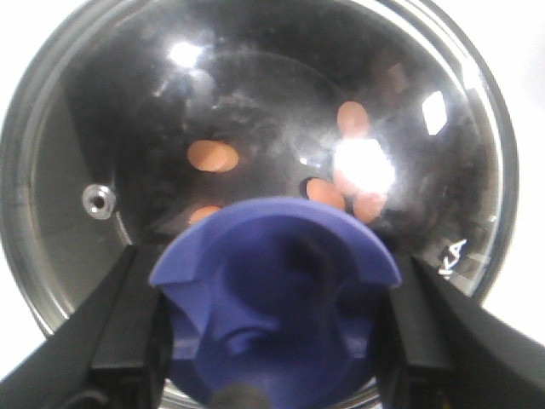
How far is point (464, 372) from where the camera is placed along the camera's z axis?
0.255 ft

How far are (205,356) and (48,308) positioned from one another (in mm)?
79

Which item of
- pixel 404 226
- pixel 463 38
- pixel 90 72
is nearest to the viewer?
pixel 90 72

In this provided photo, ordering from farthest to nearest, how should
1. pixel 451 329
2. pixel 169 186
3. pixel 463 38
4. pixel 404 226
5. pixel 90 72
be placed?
pixel 169 186
pixel 404 226
pixel 463 38
pixel 90 72
pixel 451 329

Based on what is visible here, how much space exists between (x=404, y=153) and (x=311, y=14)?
82 millimetres

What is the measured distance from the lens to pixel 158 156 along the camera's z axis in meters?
0.226

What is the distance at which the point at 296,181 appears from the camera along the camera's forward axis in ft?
0.770

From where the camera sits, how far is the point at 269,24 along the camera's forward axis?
20.8 cm

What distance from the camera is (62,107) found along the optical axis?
15.4 cm

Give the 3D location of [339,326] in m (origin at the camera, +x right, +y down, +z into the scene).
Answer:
(0.016, 0.033, 0.099)

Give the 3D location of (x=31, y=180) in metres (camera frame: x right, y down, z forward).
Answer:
(-0.081, -0.002, 0.142)

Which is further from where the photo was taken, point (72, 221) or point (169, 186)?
point (169, 186)

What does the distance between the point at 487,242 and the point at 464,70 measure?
0.073 metres

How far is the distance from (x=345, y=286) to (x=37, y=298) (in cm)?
10.9

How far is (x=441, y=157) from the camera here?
169 millimetres

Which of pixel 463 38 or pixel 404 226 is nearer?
pixel 463 38

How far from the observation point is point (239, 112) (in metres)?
0.226

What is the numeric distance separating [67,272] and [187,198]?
0.279 ft

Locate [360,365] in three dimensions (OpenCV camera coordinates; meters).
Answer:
(0.021, 0.042, 0.099)

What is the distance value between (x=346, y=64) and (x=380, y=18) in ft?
0.090

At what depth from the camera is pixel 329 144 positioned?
230 mm

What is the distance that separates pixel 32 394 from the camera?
0.066 meters
